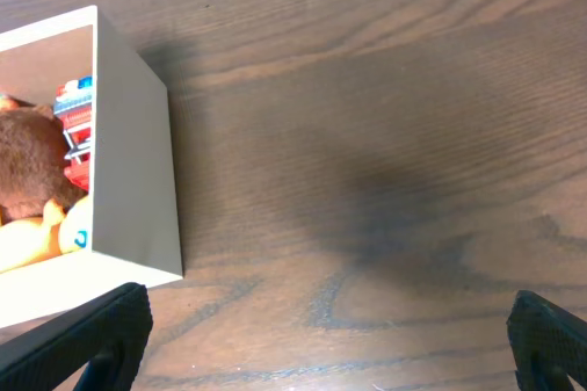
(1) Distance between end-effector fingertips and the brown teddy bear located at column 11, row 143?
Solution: Looks like 27.7 centimeters.
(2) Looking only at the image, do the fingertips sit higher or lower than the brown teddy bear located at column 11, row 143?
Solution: In the image, the fingertips appear lower than the brown teddy bear located at column 11, row 143.
